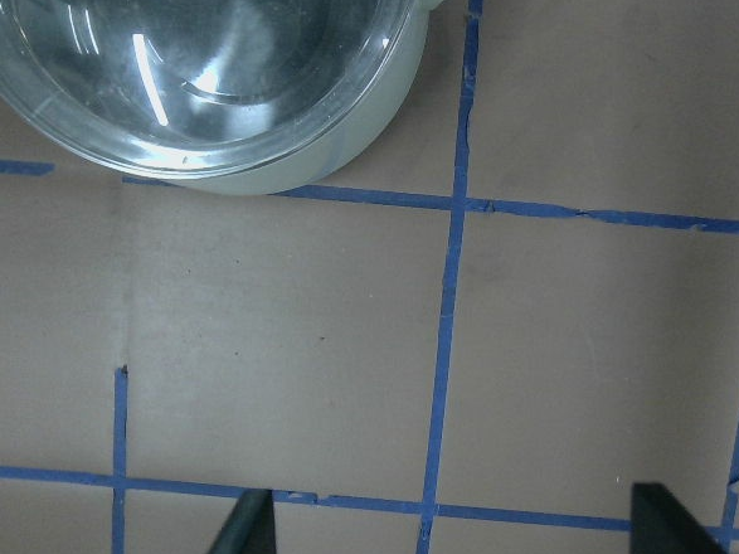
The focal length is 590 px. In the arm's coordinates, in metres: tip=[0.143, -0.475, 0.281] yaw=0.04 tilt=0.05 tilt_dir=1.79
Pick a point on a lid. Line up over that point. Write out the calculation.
Lid: pixel (214, 67)
Going straight down, the gripper lands at: (426, 341)
Error right in the picture ≈ -0.135 m
Error up in the picture ≈ 0.194 m
Picture right, in the arm's axes = (cos(yaw), sin(yaw)) = (cos(0.04), sin(0.04)) = (0.999, 0.040)
Picture up, in the arm's axes = (-sin(yaw), cos(yaw)) = (-0.040, 0.999)
Move = error right × picture right + error up × picture up = -0.135 × (0.999, 0.040) + 0.194 × (-0.040, 0.999) = (-0.143, 0.188) m
Target = tip + move = (0.143, -0.475) + (-0.143, 0.188) = (0.000, -0.287) m
Length of the move = √((-0.143)² + 0.188²) = 0.236 m
Already lined up (within 0.02 m)? 0.236 ≥ 0.02, so no
